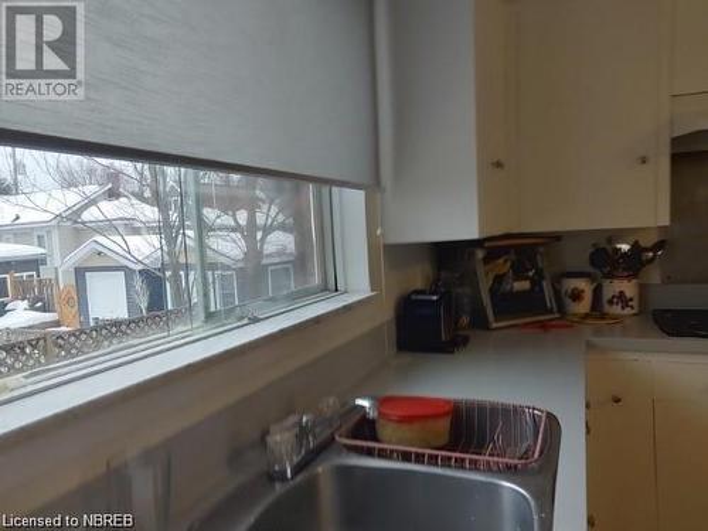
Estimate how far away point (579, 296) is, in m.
2.209
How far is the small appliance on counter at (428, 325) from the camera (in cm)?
173.9
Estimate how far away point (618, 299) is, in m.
2.178
